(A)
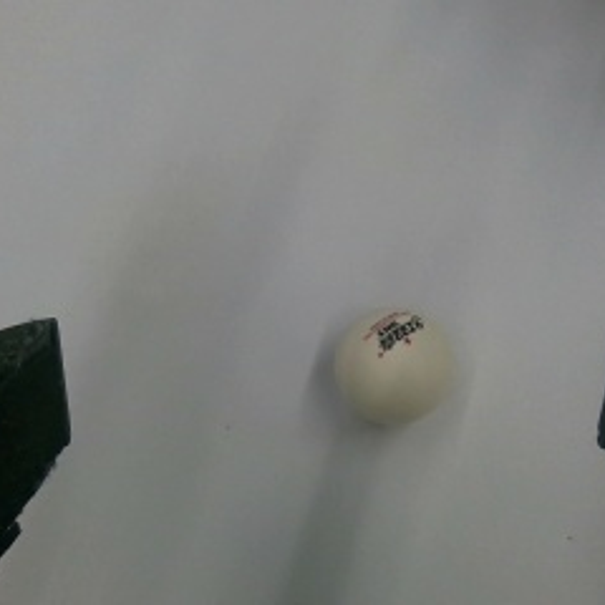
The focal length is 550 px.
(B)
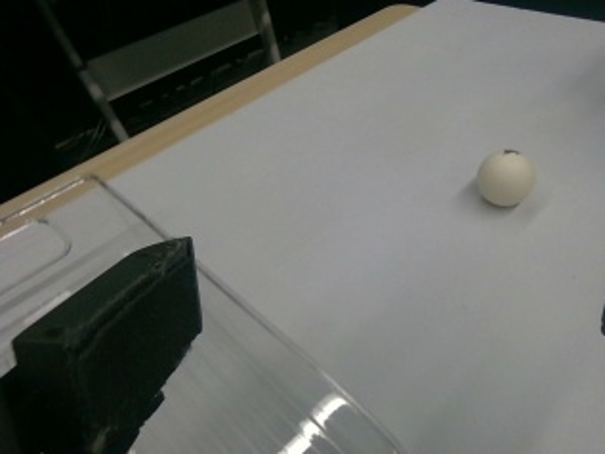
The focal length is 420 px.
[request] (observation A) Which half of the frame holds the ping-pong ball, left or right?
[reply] right
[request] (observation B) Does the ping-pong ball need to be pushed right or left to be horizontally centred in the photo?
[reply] left
